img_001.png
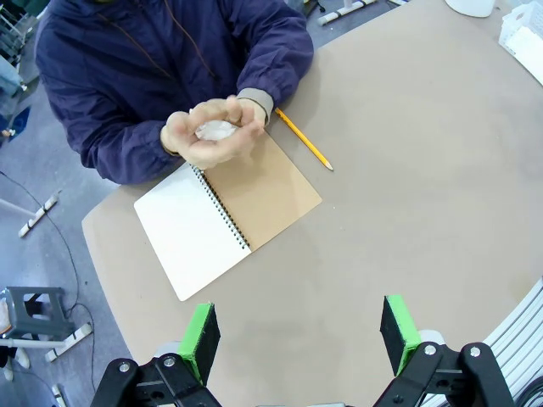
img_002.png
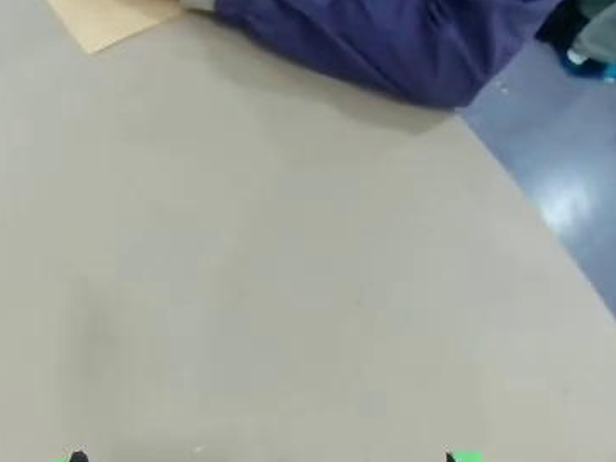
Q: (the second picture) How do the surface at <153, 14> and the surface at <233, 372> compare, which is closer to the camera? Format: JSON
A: {"estimate": "surface at <233, 372>"}
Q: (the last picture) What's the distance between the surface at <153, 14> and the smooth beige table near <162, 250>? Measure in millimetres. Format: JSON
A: {"estimate_mm": 235}
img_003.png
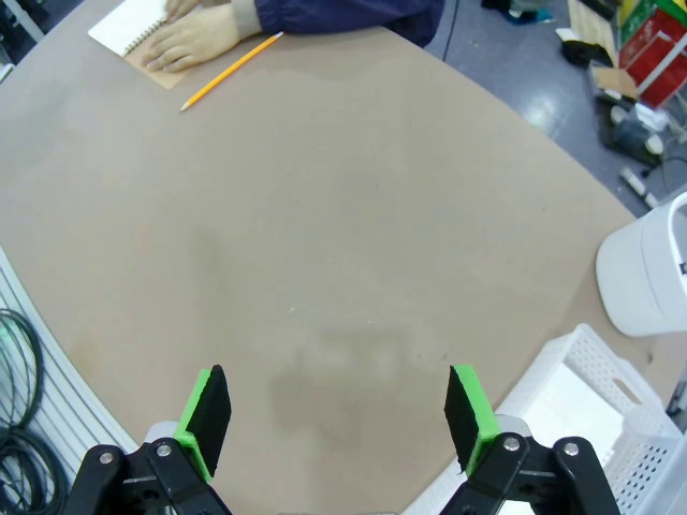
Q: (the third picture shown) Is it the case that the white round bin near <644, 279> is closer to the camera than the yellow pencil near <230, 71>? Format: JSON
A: {"estimate": true}
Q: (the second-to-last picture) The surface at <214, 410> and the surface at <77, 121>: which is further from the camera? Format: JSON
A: {"estimate": "surface at <77, 121>"}
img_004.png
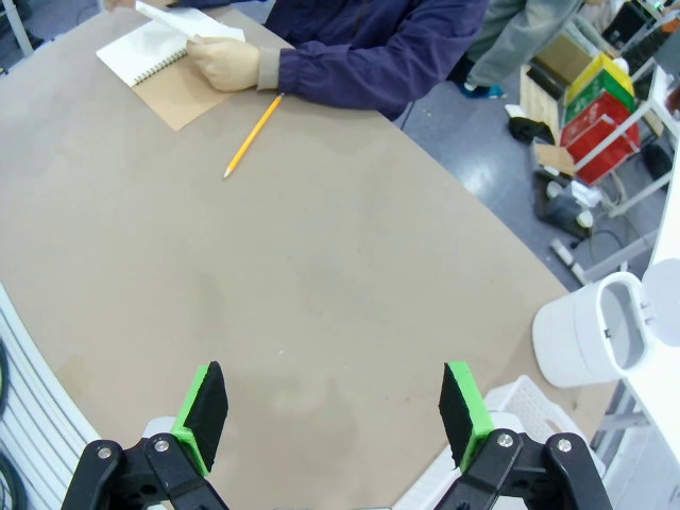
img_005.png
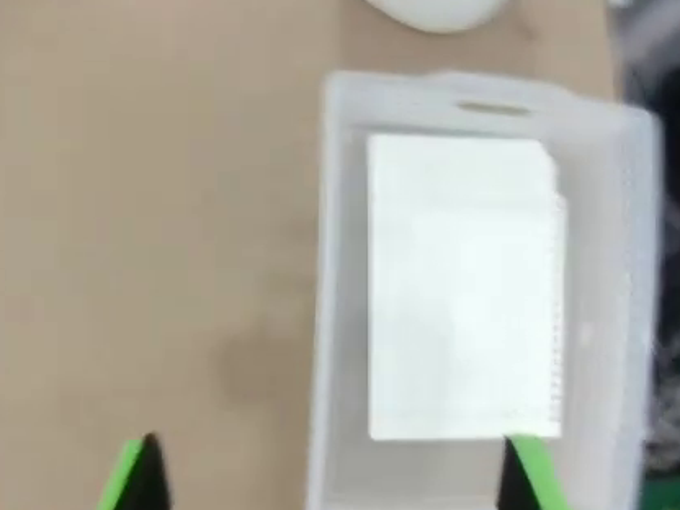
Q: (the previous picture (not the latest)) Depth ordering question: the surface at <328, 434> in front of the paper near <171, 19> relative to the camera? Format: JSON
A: {"estimate": true}
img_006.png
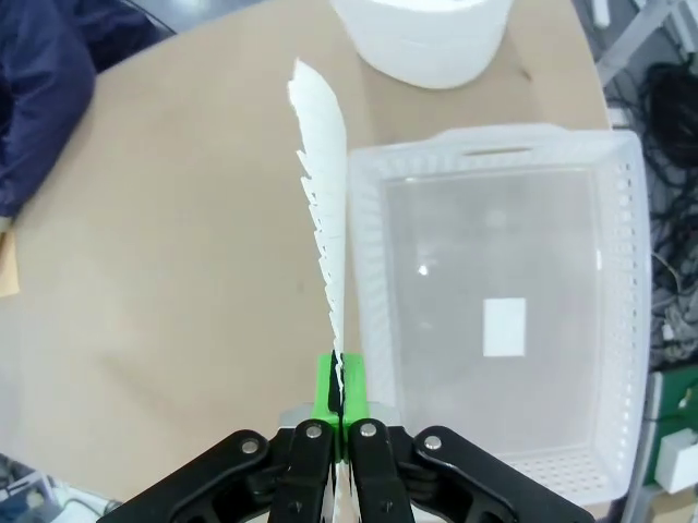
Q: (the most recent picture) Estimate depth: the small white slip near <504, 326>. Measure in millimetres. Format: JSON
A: {"estimate_mm": 315}
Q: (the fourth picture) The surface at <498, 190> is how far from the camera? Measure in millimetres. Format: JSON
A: {"estimate_mm": 1733}
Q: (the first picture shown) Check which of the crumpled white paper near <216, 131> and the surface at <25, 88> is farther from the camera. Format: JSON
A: {"estimate": "surface at <25, 88>"}
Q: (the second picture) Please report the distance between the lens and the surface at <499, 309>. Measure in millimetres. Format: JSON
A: {"estimate_mm": 493}
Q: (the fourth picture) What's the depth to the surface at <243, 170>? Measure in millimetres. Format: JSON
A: {"estimate_mm": 498}
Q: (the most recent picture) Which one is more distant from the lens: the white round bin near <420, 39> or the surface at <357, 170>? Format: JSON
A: {"estimate": "surface at <357, 170>"}
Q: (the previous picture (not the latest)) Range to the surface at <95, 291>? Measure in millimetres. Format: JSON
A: {"estimate_mm": 389}
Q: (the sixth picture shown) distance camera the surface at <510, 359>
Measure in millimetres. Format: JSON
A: {"estimate_mm": 315}
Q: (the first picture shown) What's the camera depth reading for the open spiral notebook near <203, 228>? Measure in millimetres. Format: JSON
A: {"estimate_mm": 499}
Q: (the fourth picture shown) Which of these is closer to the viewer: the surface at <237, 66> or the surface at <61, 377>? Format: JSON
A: {"estimate": "surface at <61, 377>"}
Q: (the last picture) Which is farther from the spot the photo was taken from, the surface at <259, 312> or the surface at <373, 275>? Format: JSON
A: {"estimate": "surface at <259, 312>"}
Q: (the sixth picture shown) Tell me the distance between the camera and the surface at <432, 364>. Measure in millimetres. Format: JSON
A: {"estimate_mm": 331}
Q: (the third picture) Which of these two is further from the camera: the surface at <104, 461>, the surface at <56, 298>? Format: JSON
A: {"estimate": "surface at <56, 298>"}
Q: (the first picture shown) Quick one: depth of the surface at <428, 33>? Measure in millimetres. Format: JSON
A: {"estimate_mm": 523}
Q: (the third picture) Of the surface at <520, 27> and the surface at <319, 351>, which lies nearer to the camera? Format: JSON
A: {"estimate": "surface at <319, 351>"}
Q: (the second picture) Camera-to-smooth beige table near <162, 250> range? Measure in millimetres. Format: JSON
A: {"estimate_mm": 446}
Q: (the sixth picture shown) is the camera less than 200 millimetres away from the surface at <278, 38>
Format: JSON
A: {"estimate": false}
